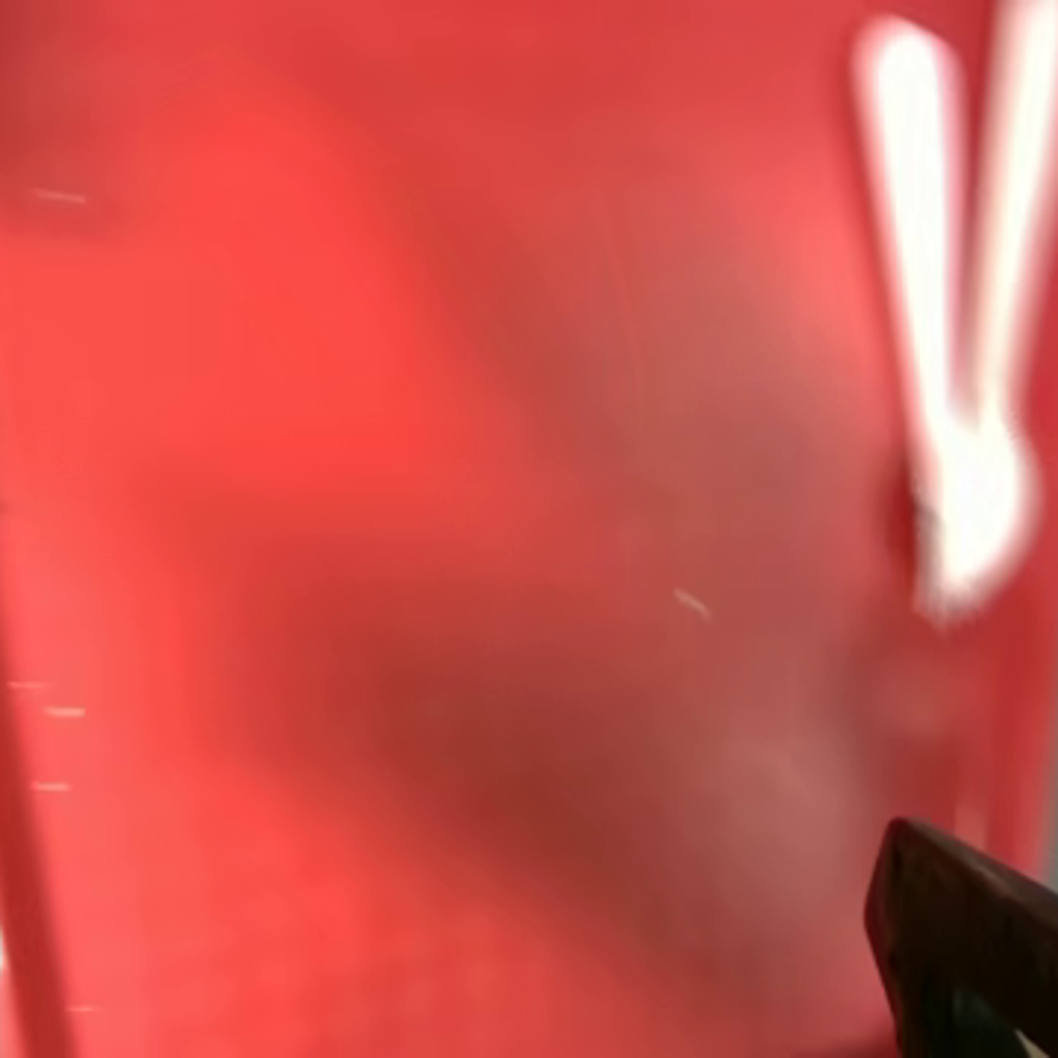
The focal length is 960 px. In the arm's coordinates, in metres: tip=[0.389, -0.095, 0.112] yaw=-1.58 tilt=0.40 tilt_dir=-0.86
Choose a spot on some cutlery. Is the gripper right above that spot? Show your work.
Cutlery: at (980, 506)
Spot straight below the gripper: (242, 584)
Offset right in the picture ≈ 0.196 m
Offset up in the picture ≈ 0.011 m
Picture right, in the arm's axes = (cos(yaw), sin(yaw)) = (cos(-1.58), sin(-1.58)) = (-0.009, -1.000)
Picture up, in the arm's axes = (-sin(yaw), cos(yaw)) = (1.000, -0.009)
Move = offset right * picture right + offset up * picture up = 0.196 * (-0.009, -1.000) + 0.011 * (1.000, -0.009) = (0.009, -0.196) m
Target = tip + move = (0.389, -0.095) + (0.009, -0.196) = (0.398, -0.291) m
Distance to move = sqrt(0.009^2 + (-0.196)^2) = 0.196 m
Lined up (within 0.02 m)? 0.196 >= 0.02, so no
